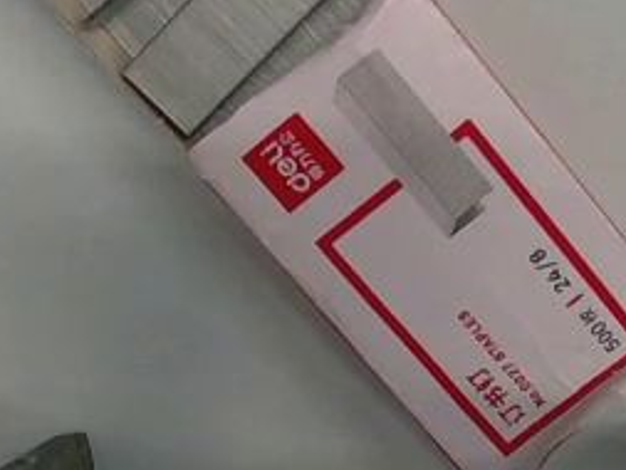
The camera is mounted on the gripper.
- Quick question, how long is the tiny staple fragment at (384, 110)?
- 2.6cm
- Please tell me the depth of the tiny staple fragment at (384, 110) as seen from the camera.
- 12.6cm
